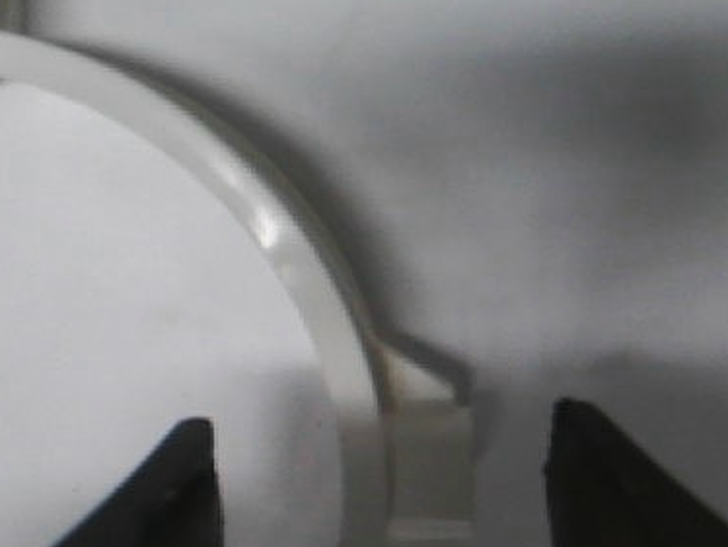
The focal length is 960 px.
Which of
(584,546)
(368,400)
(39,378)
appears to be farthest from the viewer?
(39,378)

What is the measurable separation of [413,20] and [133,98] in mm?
42

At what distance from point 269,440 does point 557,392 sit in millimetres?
44

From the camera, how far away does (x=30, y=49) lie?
0.123 m

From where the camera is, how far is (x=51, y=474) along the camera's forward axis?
0.148 meters

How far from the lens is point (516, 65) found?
0.448 ft

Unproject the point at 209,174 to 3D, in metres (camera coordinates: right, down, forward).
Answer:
(-0.020, -0.013, 0.124)

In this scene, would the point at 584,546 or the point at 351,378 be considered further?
the point at 351,378

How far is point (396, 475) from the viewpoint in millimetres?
130

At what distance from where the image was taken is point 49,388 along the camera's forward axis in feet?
0.482

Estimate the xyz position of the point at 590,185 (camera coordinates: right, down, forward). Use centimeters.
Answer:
(3.3, -1.3, 13.8)

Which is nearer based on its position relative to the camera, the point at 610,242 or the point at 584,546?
the point at 584,546

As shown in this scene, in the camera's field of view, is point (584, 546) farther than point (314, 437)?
No

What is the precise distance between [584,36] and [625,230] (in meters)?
0.029

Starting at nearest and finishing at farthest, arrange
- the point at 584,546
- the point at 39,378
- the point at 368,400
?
the point at 584,546 → the point at 368,400 → the point at 39,378

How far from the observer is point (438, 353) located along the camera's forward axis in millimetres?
143

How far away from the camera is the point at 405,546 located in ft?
0.440

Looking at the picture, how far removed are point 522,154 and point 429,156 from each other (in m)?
0.014

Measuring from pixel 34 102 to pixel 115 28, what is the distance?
0.016 metres

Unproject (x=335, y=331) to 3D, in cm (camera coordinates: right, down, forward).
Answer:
(-0.4, 0.8, 12.6)

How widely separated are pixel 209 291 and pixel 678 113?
0.073 metres

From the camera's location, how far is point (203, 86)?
140 mm

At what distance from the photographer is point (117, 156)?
0.467ft
